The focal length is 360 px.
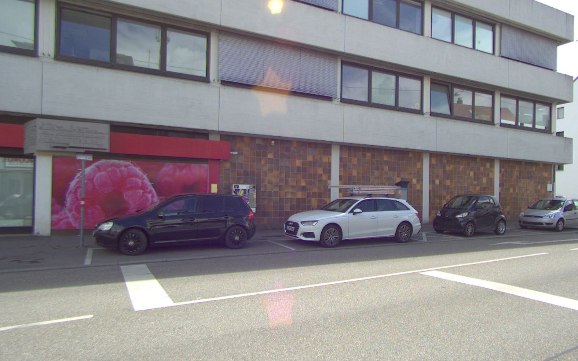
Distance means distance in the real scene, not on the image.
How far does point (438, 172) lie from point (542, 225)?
5.30 metres

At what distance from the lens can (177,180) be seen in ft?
42.2

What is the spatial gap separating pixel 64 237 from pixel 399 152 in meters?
13.8

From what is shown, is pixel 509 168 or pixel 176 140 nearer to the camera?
pixel 176 140

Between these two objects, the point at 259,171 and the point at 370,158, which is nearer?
the point at 259,171

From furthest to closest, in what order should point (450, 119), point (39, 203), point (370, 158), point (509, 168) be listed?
point (509, 168) → point (450, 119) → point (370, 158) → point (39, 203)

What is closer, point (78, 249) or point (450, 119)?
point (78, 249)

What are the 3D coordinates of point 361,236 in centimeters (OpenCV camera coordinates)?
(243, 182, 1204)

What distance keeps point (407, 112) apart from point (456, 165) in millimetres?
4122

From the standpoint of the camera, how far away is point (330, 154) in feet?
51.0

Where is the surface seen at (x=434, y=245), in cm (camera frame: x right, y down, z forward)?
(434, 186, 1074)

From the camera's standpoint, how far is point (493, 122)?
20004mm

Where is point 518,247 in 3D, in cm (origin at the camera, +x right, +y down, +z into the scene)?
(641, 181, 1005)

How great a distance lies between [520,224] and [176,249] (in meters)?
16.3

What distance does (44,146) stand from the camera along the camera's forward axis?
1091 cm

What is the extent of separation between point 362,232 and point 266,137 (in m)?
5.56

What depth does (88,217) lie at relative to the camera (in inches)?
458

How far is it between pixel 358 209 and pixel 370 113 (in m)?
6.23

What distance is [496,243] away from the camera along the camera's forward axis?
35.7ft

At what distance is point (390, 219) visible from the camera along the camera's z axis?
11452 millimetres

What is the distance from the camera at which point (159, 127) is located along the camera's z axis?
12580 millimetres

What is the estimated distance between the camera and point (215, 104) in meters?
12.8

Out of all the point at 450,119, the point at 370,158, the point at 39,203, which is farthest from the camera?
the point at 450,119
